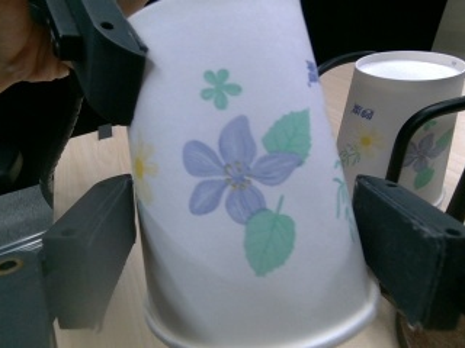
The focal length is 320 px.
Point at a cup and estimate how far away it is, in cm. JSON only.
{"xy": [260, 282], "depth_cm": 7.2}
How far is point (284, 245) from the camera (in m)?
0.073
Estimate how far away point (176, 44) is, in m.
0.068
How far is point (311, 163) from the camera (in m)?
0.075
